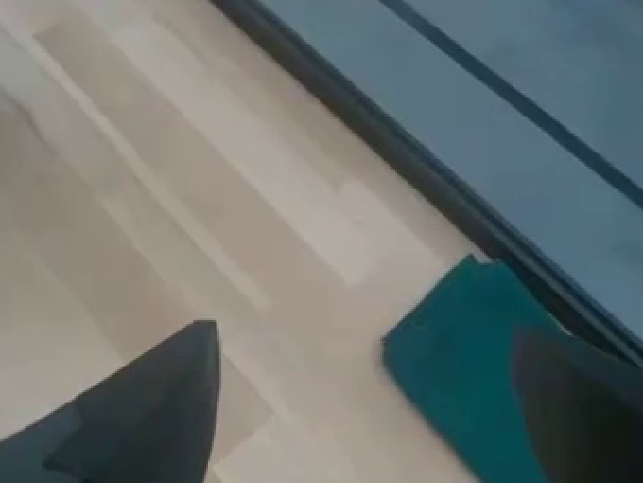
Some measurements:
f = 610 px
- Which would the camera see as farther away: the point at (335, 304) or the point at (127, 391)? Answer in a sentence.
- Looking at the point at (335, 304) and the point at (127, 391), the one further back is the point at (335, 304).
- Can you tell how far the point at (458, 150) is from the camera? (Unit: meters) Answer in a sentence.
- The point at (458, 150) has a depth from the camera of 1.73 metres.
- Could you estimate how far the point at (581, 4) is from the camera? (Unit: meters) Answer in a sentence.
- The distance between the lens and the point at (581, 4) is 2.27 metres.
- Depth estimate for the point at (494, 48), please. (Unit: meters) Answer in a sentence.
- Looking through the camera, the point at (494, 48) is about 2.03 metres away.
- Which is more close to camera, the point at (579, 61) or the point at (165, 199)? Answer in a sentence.
- From the camera's viewpoint, the closer of the point at (579, 61) and the point at (165, 199) is the point at (165, 199).
